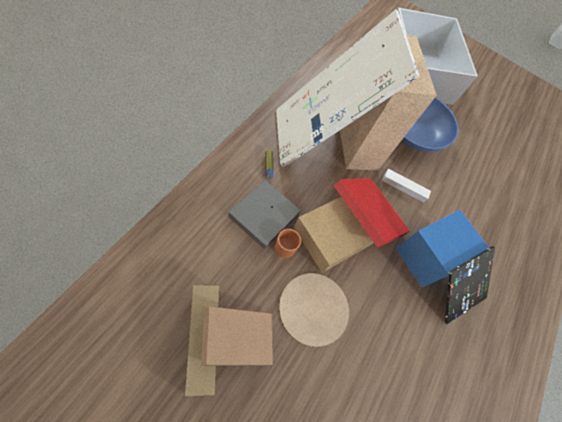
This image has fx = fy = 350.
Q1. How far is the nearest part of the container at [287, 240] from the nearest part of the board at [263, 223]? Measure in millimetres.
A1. 5

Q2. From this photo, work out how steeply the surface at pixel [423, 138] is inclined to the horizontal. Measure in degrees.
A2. 0

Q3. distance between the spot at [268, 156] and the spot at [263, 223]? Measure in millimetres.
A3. 129

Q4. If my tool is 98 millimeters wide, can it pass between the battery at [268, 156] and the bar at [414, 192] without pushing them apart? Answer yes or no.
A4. yes

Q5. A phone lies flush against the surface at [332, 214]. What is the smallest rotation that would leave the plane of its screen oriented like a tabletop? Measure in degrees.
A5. 0

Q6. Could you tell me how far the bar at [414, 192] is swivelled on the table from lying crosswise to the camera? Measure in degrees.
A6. 27

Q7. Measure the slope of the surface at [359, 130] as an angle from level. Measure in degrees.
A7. 90

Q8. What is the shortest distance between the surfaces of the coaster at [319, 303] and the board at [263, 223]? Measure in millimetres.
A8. 63

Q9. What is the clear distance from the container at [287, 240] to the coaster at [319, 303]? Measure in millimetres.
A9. 33

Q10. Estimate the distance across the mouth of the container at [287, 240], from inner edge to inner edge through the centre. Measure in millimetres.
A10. 31

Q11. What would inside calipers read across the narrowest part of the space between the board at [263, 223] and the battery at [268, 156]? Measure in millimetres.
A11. 12

